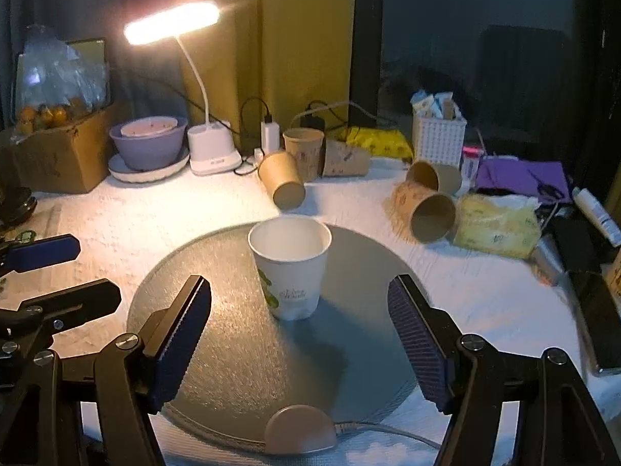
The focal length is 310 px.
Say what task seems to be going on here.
picking up a cup
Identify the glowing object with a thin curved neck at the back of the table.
It is a white desk lamp.
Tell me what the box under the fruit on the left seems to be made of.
It seems to be made of cardboard.
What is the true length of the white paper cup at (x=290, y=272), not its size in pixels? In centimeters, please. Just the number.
10.0
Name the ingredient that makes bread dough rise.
yeast
